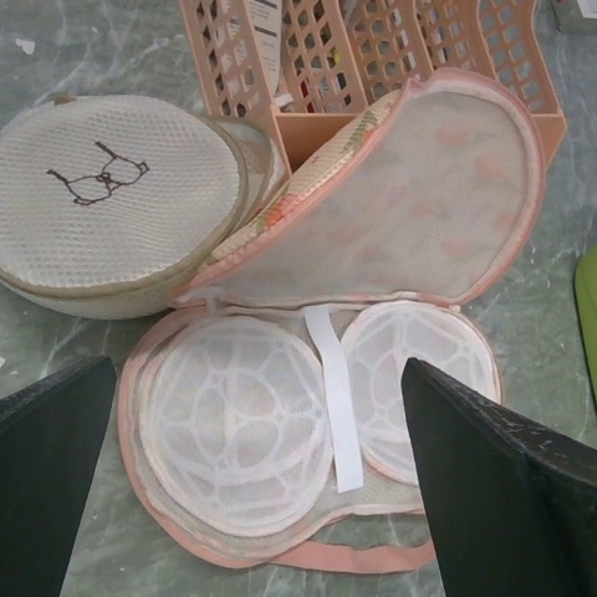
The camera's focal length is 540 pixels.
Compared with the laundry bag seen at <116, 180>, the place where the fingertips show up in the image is lower.
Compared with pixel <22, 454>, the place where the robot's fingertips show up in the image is higher.
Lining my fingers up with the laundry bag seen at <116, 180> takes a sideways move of 3.6 inches to the left.
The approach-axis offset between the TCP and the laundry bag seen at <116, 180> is 6.9 inches.
